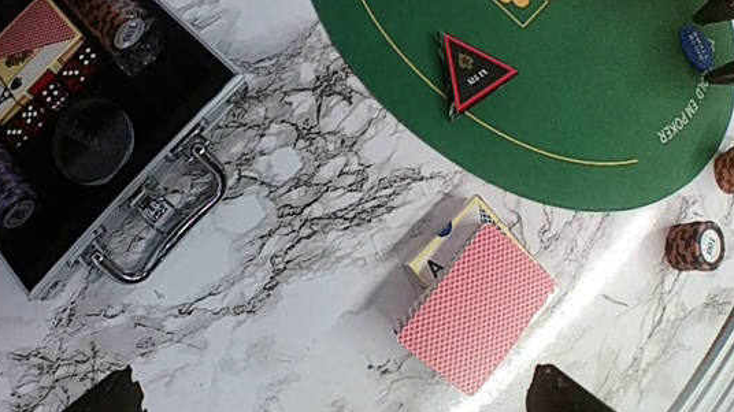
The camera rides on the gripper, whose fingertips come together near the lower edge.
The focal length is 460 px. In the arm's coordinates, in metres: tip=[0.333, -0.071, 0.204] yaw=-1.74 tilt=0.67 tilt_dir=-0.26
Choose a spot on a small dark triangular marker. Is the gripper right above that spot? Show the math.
Small dark triangular marker: at (474, 73)
Where the gripper would land: (313, 318)
Error right in the image ≈ 0.117 m
Error up in the image ≈ 0.165 m
Image right, in the arm's axes = (cos(yaw), sin(yaw)) = (cos(-1.74), sin(-1.74)) = (-0.168, -0.986)
Image up, in the arm's axes = (-sin(yaw), cos(yaw)) = (0.986, -0.168)
Move = error right × image right + error up × image up = 0.117 × (-0.168, -0.986) + 0.165 × (0.986, -0.168) = (0.143, -0.143) m
Goal = tip + move = (0.333, -0.071) + (0.143, -0.143) = (0.476, -0.214) m
Length of the move = √(0.143² + (-0.143)²) = 0.202 m
Lined up (within 0.02 m)? 0.202 ≥ 0.02, so no
